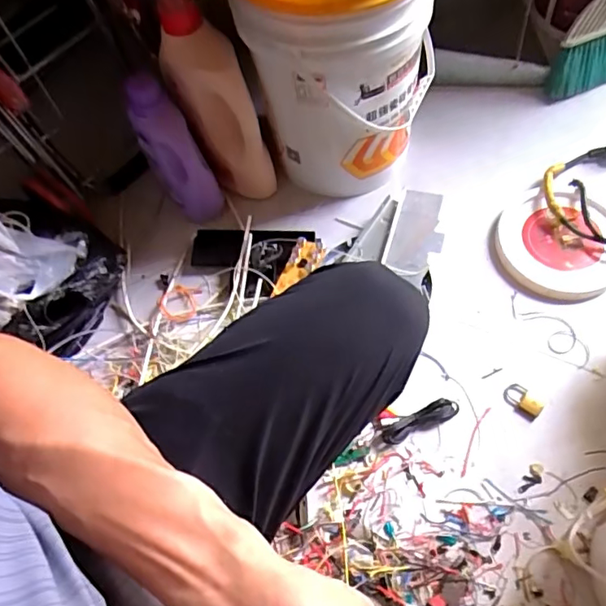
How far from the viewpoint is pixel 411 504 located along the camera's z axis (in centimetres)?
74.5

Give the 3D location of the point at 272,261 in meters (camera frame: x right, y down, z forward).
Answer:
(-0.051, -0.071, 0.934)

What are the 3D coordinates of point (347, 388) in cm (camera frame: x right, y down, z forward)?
(4.0, 7.5, 45.9)

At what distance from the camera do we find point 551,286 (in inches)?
34.86

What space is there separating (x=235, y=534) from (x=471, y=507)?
531mm

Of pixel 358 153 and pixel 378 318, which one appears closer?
pixel 378 318

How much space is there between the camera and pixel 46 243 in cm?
87.6

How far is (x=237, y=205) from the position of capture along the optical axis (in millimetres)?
1071

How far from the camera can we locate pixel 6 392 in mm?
342

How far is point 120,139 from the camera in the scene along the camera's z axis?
3.430 feet

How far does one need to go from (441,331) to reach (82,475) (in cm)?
64.7

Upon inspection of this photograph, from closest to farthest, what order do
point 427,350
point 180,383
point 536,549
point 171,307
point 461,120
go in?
point 180,383 → point 536,549 → point 427,350 → point 171,307 → point 461,120

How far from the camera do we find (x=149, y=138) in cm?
88.7

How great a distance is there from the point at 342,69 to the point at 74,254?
500 mm

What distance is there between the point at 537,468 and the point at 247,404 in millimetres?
515

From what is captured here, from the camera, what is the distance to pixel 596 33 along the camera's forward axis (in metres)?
1.04

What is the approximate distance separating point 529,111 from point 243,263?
0.69 metres

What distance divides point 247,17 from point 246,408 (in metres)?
0.56

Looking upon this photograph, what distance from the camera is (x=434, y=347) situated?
2.792ft

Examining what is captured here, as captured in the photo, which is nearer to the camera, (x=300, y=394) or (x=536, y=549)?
(x=300, y=394)

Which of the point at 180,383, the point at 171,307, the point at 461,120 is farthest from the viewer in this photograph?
the point at 461,120

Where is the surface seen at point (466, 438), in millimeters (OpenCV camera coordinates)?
(247, 205, 779)

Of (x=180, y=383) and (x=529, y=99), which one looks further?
(x=529, y=99)
